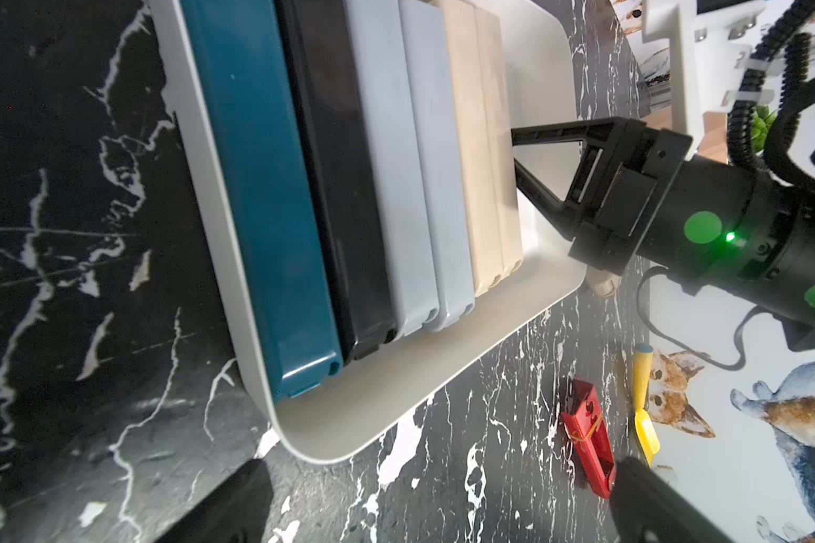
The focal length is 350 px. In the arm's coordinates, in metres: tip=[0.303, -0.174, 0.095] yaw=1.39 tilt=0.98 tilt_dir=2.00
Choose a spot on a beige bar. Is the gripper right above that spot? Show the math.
Beige bar: at (460, 12)
Where the gripper would land: (353, 437)
Gap right in the picture ≈ 0.058 m
Gap up in the picture ≈ 0.170 m
Picture right, in the arm's axes = (cos(yaw), sin(yaw)) = (cos(1.39), sin(1.39)) = (0.180, 0.984)
Picture up, in the arm's axes = (-sin(yaw), cos(yaw)) = (-0.984, 0.180)
Move = gap right * picture right + gap up * picture up = 0.058 * (0.180, 0.984) + 0.170 * (-0.984, 0.180) = (-0.157, 0.088) m
New position = tip + move = (0.303, -0.174) + (-0.157, 0.088) = (0.146, -0.086) m
Length of the move = sqrt((-0.157)^2 + 0.088^2) = 0.180 m
Lined up (within 0.02 m)? 0.180 >= 0.02, so no
